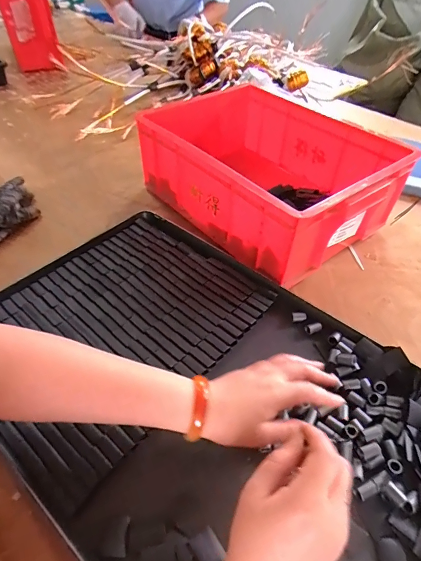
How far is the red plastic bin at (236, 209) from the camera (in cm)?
67.3
